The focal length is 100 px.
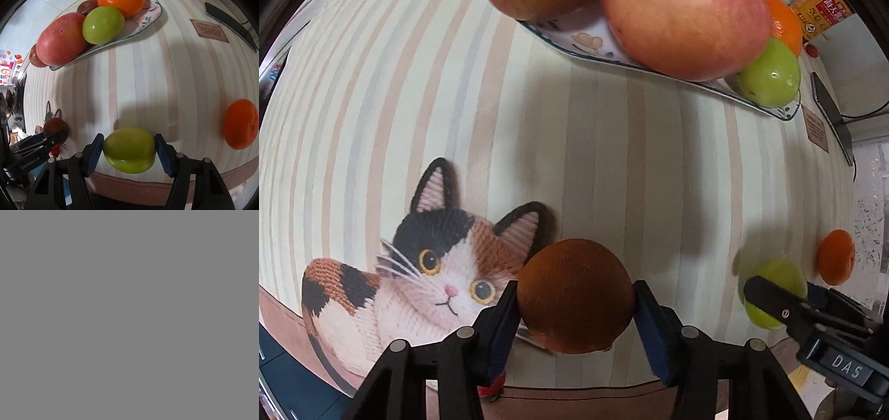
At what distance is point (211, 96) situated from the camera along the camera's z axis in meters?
0.094

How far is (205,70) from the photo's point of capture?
9.5cm

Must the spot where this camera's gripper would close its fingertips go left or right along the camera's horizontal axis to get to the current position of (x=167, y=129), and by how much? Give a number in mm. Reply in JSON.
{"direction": "right", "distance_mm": 47}

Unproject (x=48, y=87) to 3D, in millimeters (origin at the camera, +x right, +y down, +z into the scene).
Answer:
(-213, -58, 201)

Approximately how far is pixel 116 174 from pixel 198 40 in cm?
24.5

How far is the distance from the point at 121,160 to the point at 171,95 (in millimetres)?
90

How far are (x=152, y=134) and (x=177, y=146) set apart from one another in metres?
0.036

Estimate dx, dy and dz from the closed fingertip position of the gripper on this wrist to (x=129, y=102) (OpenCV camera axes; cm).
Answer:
(0.0, -4.6, 0.0)

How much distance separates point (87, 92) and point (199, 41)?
194 millimetres

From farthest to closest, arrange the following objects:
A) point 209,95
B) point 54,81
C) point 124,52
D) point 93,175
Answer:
point 54,81, point 93,175, point 124,52, point 209,95

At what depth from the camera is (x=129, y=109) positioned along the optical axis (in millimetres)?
129

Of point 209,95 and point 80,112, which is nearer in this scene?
point 209,95

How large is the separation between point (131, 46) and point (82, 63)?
3.75 inches

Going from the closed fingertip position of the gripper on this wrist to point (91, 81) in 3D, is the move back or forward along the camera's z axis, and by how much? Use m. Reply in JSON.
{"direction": "forward", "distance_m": 0.020}

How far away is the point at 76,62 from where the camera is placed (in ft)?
0.530

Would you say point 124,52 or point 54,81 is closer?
point 124,52

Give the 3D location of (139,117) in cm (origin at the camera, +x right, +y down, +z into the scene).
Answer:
(1.4, 1.0, 12.5)

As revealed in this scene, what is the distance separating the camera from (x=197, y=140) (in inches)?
3.98

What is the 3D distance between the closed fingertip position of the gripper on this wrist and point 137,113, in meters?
0.034

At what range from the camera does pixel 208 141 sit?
95 mm

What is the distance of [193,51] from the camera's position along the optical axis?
0.099 m

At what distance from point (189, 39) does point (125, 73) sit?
11.3 centimetres

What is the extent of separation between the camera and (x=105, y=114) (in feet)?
0.463

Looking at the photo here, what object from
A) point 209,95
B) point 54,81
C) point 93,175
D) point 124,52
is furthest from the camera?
point 54,81

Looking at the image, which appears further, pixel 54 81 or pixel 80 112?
pixel 54 81

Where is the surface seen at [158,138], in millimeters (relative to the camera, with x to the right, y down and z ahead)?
(30, 29, 94)

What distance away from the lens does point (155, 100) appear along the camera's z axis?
119 millimetres
